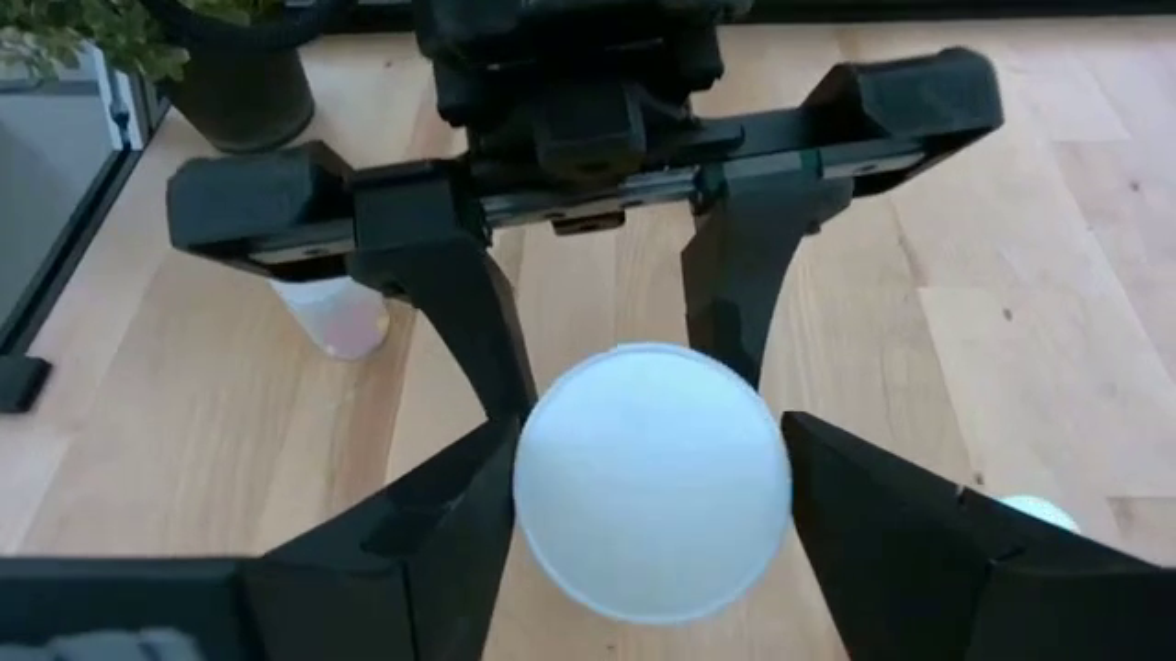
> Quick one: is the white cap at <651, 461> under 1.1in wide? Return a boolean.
False
